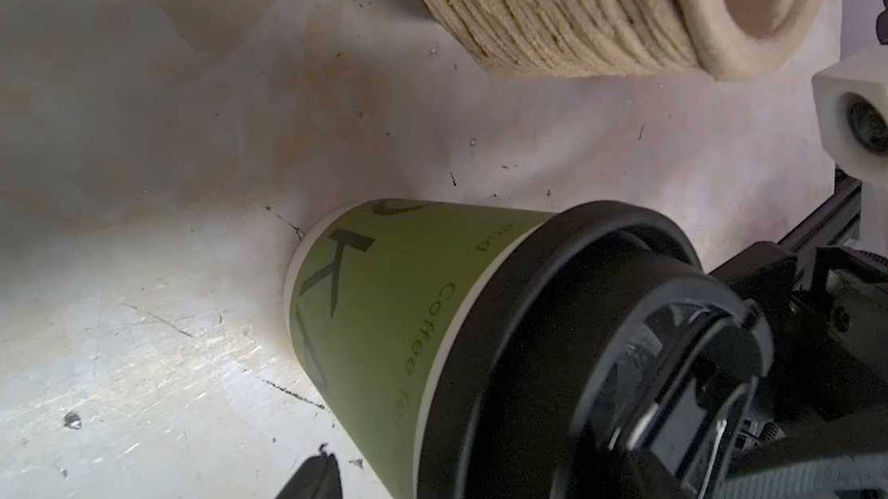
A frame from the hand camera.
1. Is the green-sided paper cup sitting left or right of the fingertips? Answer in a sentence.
The lateral correction needed for the green-sided paper cup is to the left.
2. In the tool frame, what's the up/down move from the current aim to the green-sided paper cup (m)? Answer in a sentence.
Looking through the wrist camera, the vertical separation between the gripper's forward line and the green-sided paper cup is 0.014m up.
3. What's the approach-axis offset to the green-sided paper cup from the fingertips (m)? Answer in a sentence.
Looking down the gripper's axis, the fingertips are behind the green-sided paper cup by 0.044m.
